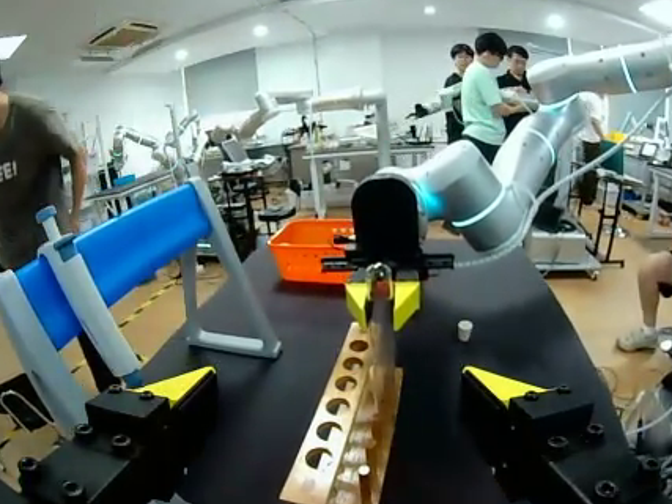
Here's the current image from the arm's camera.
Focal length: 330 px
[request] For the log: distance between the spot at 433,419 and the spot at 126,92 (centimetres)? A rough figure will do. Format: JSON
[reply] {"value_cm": 602}
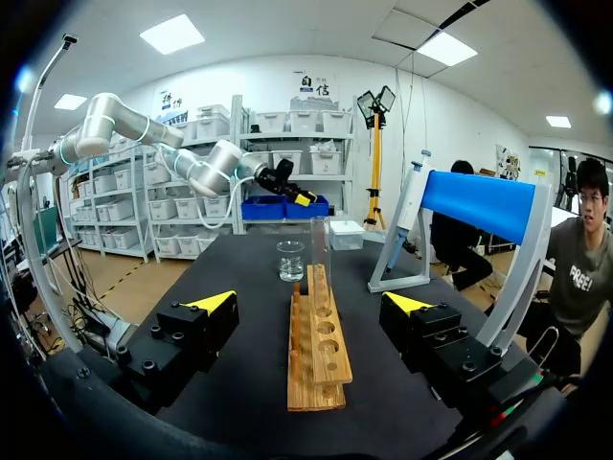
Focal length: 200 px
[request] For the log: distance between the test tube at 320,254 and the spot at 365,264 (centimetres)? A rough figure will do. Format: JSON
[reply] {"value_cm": 37}
